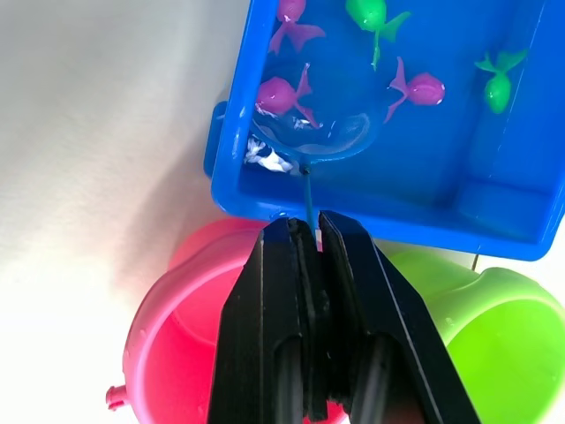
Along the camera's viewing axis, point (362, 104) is 210 millimetres out.
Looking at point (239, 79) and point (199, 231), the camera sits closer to point (239, 79).
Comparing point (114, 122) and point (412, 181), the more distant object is point (412, 181).
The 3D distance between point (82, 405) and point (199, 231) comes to 127 millimetres.
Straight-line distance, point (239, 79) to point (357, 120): 93 millimetres.
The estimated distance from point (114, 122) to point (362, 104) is 142 millimetres.
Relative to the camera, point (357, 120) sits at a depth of 210 millimetres.
